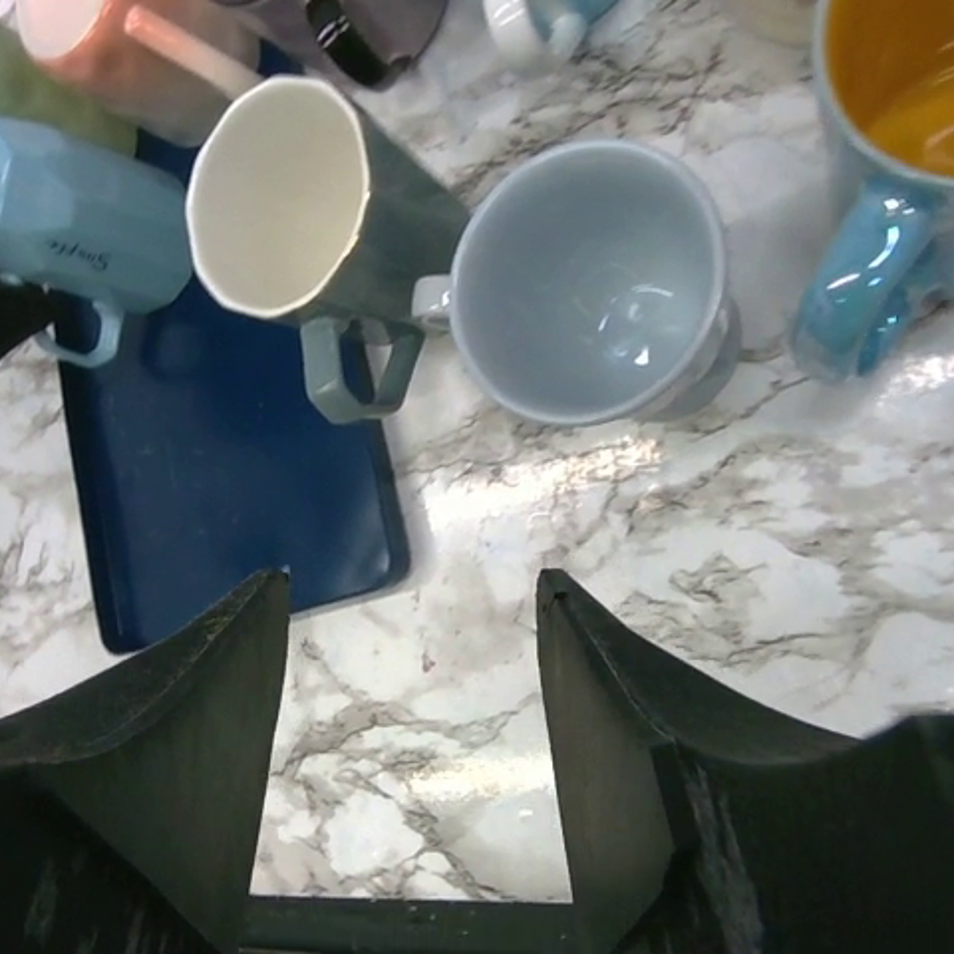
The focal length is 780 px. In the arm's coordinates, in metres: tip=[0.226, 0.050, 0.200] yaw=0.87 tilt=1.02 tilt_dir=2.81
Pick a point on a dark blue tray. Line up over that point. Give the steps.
Dark blue tray: at (213, 477)
Spot straight below the gripper: (666, 547)
Gap right in the picture ≈ -0.245 m
Gap up in the picture ≈ 0.036 m
Picture right, in the arm's axes = (cos(yaw), sin(yaw)) = (cos(0.87), sin(0.87)) = (0.645, 0.764)
Picture up, in the arm's axes = (-sin(yaw), cos(yaw)) = (-0.764, 0.645)
Move = gap right × picture right + gap up × picture up = -0.245 × (0.645, 0.764) + 0.036 × (-0.764, 0.645) = (-0.186, -0.164) m
Target = tip + move = (0.226, 0.050) + (-0.186, -0.164) = (0.040, -0.114) m
Distance to move = √((-0.186)² + (-0.164)²) = 0.248 m
Already lined up (within 0.02 m)? 0.248 ≥ 0.02, so no
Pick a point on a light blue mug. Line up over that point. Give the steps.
Light blue mug: at (64, 213)
Spot straight below the gripper: (666, 547)
Gap right in the picture ≈ -0.264 m
Gap up in the picture ≈ 0.162 m
Picture right, in the arm's axes = (cos(yaw), sin(yaw)) = (cos(0.87), sin(0.87)) = (0.645, 0.764)
Picture up, in the arm's axes = (-sin(yaw), cos(yaw)) = (-0.764, 0.645)
Move = gap right × picture right + gap up × picture up = -0.264 × (0.645, 0.764) + 0.162 × (-0.764, 0.645) = (-0.294, -0.097) m
Target = tip + move = (0.226, 0.050) + (-0.294, -0.097) = (-0.068, -0.047) m
Distance to move = √((-0.294)² + (-0.097)²) = 0.310 m
Already lined up (within 0.02 m)? 0.310 ≥ 0.02, so no
